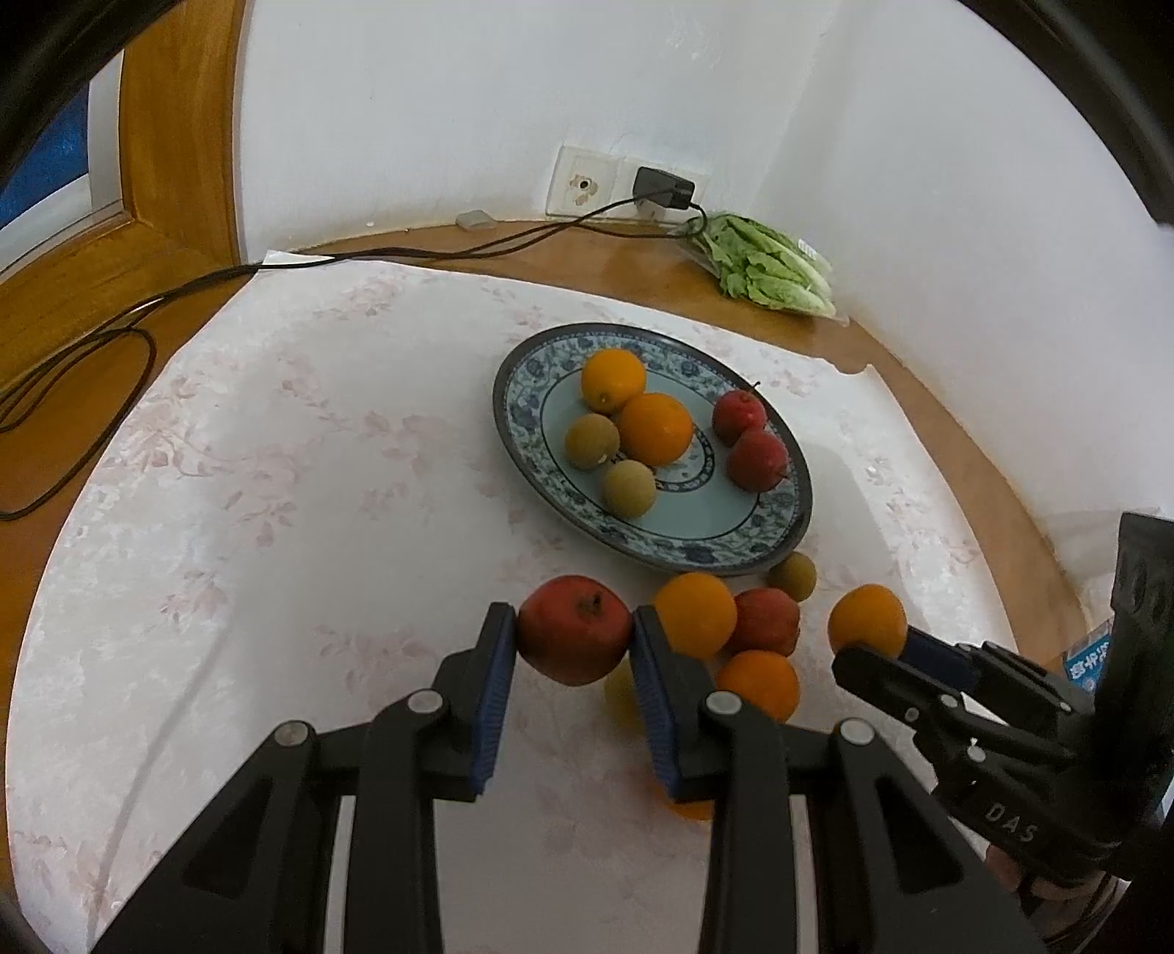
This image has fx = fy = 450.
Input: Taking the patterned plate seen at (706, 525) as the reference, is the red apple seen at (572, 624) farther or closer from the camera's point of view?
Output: closer
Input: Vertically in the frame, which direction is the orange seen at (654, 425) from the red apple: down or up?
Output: up
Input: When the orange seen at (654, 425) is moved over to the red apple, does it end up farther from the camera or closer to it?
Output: closer
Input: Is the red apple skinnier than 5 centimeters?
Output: Yes
